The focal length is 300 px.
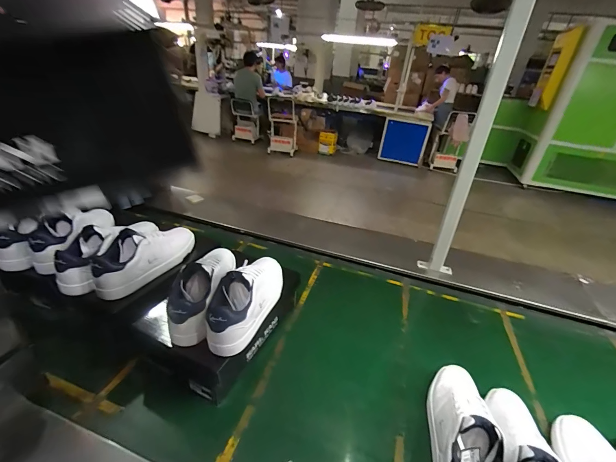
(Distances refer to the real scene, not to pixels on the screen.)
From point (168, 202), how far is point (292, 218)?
1.790ft

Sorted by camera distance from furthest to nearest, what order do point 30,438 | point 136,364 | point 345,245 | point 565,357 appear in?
point 345,245 > point 565,357 > point 136,364 > point 30,438

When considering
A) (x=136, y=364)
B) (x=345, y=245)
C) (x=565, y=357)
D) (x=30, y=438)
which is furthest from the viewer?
(x=345, y=245)

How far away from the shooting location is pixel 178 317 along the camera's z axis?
0.55m

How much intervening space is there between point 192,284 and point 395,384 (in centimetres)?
51.7

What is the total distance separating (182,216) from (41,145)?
3.458 feet

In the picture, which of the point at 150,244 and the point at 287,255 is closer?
the point at 150,244

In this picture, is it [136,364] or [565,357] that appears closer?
[136,364]

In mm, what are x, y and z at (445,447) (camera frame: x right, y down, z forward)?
(242, 382, 523)

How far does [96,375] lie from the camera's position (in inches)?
32.44

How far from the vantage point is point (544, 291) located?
960 millimetres

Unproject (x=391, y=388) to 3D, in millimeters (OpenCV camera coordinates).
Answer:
(193, 363, 684)

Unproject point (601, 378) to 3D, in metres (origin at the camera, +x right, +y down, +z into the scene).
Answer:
(0.719, 0.361, 0.729)

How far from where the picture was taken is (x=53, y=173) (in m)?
0.22

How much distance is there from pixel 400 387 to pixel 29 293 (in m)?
0.93

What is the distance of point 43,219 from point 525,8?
123.1 centimetres

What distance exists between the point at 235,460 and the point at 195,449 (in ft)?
0.37

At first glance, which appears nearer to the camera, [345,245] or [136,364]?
[136,364]

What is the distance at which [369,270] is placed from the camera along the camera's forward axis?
104.7 cm

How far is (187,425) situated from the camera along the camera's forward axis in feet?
2.00

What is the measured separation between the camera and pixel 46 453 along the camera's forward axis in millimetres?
498

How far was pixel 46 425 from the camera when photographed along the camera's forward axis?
1.746 feet

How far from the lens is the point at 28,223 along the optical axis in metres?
0.71
